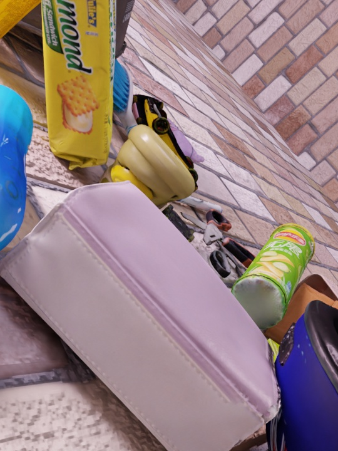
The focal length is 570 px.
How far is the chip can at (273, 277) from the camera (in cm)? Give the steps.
Edges: (309, 232), (248, 313)
True span across the line of sight ≈ 13.7 cm
Span in pixels = √((309 - 248)² + (313 - 232)²) = 101 px
Depth = focal length × true span / span in pixels = 570 × 13.7 / 101 = 77.3 cm
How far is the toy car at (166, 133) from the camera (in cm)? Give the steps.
Edges: (144, 95), (194, 191)
True span across the line of sight ≈ 15.8 cm
Span in pixels = √((194 - 144)² + (191 - 95)²) = 108 px
Depth = focal length × true span / span in pixels = 570 × 15.8 / 108 = 83.4 cm
